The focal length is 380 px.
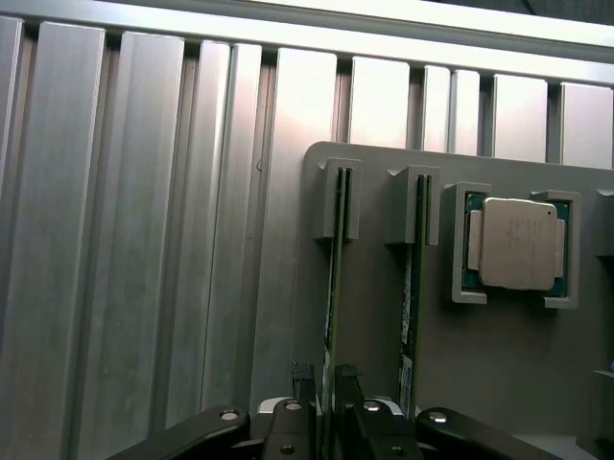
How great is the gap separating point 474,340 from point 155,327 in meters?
0.157

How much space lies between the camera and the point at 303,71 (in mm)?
196

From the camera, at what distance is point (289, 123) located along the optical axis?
0.193 metres

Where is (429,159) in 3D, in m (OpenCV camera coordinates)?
(0.063, -0.038, 0.193)

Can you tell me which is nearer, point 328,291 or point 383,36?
point 328,291

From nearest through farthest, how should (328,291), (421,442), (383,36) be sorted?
(421,442) < (328,291) < (383,36)

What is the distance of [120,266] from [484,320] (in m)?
0.182

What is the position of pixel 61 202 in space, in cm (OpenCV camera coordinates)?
(-11.9, -1.5, 18.1)

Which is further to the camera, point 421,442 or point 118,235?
point 118,235

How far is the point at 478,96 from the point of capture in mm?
205

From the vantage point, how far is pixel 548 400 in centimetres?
19.0

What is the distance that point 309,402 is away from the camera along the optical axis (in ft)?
0.335

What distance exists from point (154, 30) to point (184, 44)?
0.016m

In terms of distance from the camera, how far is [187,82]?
0.192m

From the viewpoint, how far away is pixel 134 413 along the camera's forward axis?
0.178 metres

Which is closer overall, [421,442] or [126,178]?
[421,442]

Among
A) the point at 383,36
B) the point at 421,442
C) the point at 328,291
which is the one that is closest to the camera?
the point at 421,442

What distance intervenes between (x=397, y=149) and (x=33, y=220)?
0.182 metres

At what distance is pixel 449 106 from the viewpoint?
0.203m

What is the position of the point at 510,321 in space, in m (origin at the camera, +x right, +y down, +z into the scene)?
(0.104, 0.044, 0.190)

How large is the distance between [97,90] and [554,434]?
28.9cm

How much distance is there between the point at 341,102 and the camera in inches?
7.89

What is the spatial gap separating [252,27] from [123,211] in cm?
11.6
